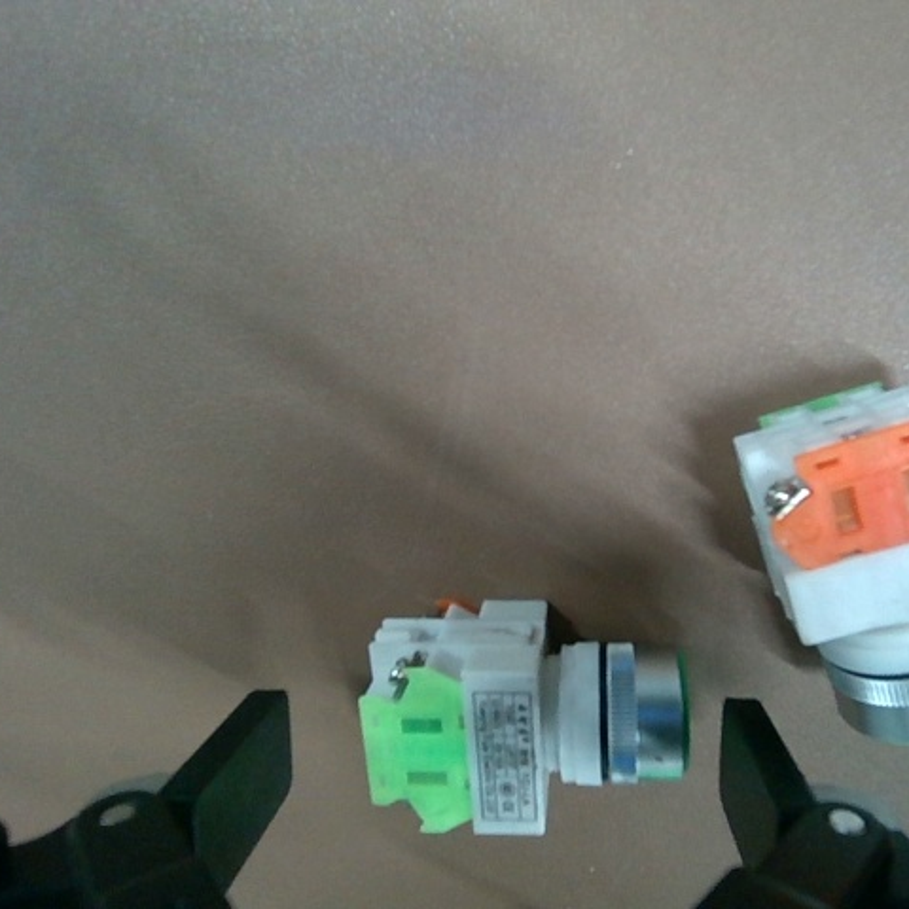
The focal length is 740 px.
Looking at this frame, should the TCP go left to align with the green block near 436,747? yes
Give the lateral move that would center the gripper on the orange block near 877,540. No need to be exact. Roughly 6 centimeters right for the orange block near 877,540.
